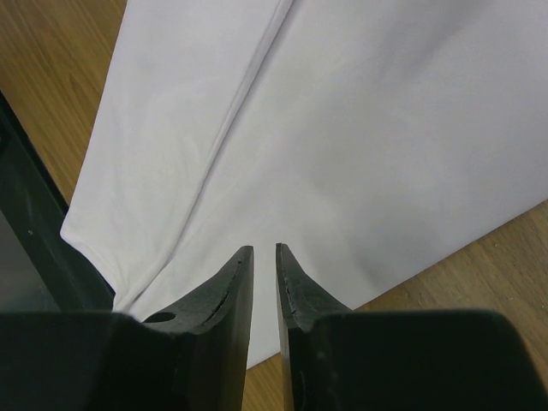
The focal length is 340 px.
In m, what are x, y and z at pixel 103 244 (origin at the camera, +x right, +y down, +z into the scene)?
(-0.159, 0.034, 0.310)

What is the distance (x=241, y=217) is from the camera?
8.63 inches

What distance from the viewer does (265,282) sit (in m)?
0.23

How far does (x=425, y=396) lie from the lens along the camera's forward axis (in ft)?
0.10

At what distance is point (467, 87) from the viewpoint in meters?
0.14

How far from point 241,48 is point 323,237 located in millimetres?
113

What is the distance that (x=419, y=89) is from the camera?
144 mm

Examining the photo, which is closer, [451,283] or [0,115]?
[451,283]

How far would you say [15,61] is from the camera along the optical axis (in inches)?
11.99

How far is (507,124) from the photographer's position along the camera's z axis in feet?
0.43

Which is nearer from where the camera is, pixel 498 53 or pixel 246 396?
pixel 498 53

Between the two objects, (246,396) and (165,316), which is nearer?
(165,316)

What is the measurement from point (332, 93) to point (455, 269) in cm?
10.3

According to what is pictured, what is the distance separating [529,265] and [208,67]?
190mm

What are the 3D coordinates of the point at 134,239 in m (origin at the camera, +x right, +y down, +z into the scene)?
(-0.119, 0.026, 0.285)

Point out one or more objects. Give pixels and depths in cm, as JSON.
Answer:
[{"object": "white cloth", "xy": [342, 128], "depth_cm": 16.7}]

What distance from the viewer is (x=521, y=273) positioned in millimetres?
146

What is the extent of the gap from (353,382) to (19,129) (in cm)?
42.5
